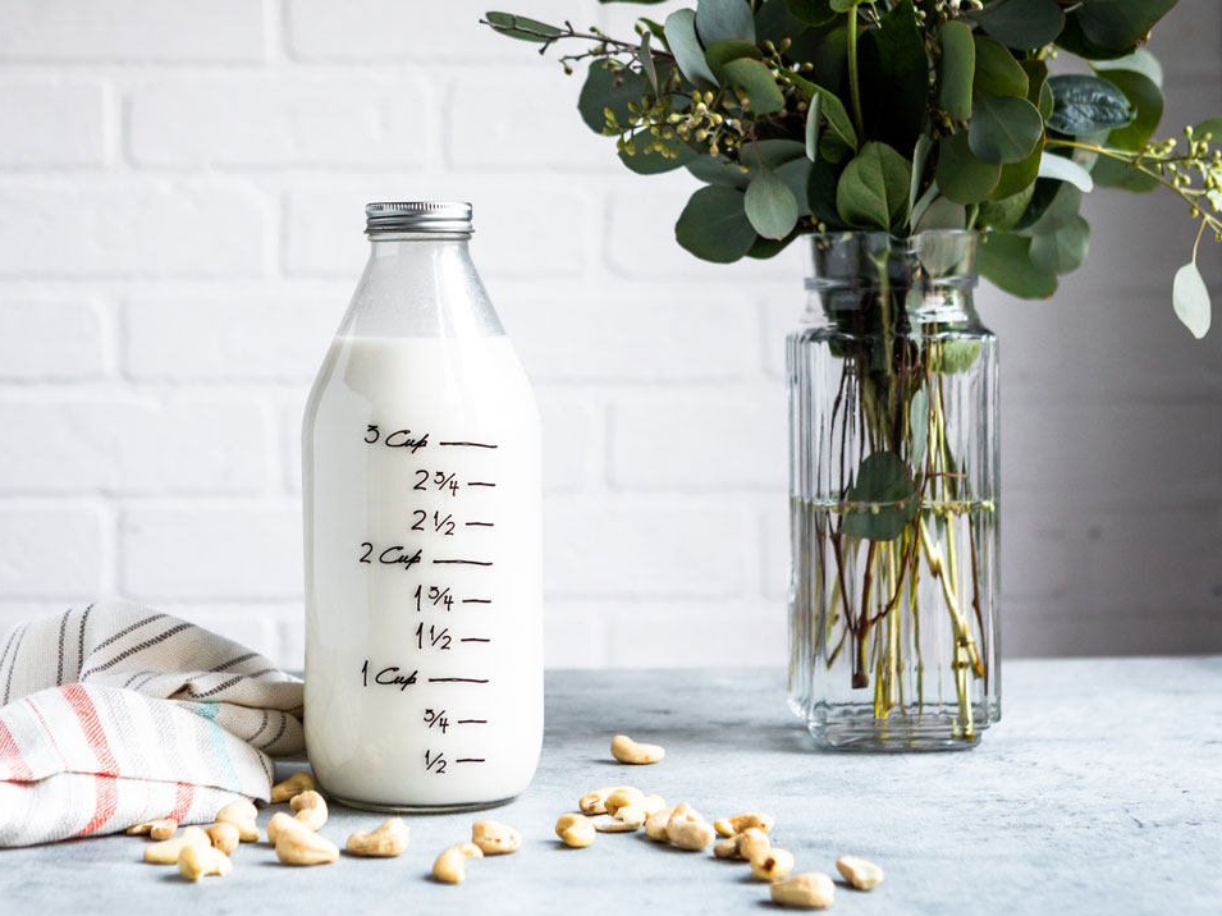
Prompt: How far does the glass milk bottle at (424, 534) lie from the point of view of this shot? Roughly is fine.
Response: about 90 cm

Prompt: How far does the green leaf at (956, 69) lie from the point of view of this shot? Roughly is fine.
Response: about 94 cm

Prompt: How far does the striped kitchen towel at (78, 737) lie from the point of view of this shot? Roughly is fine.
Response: about 90 cm

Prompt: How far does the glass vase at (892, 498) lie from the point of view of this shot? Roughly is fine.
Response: about 99 cm

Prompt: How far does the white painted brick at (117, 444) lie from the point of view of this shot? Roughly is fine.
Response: about 158 cm

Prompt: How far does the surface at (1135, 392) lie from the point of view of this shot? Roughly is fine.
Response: about 163 cm

